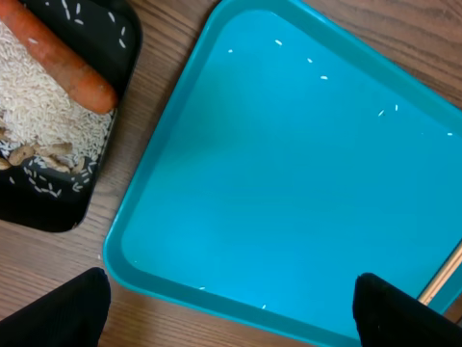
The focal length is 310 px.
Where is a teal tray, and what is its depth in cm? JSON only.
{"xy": [320, 177], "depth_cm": 31.5}
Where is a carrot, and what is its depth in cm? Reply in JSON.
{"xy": [91, 92], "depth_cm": 22.6}
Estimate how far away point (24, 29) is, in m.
0.211
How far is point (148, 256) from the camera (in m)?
0.320
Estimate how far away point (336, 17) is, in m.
0.263
